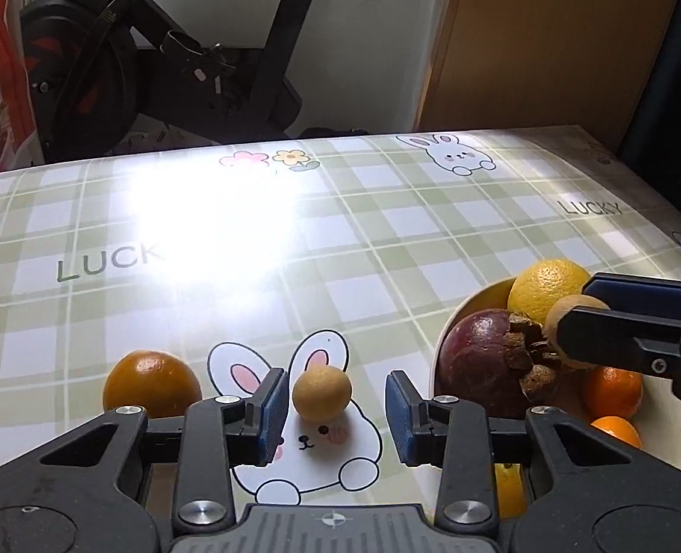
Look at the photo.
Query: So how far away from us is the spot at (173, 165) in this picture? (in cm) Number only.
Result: 34.1
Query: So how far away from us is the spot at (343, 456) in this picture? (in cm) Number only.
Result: 19.5
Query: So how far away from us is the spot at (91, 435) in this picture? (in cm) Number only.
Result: 8.1
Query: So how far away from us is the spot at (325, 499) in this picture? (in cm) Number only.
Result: 17.8
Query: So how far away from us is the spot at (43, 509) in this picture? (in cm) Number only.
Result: 5.1
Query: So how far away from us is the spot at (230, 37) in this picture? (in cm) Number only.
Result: 110.6
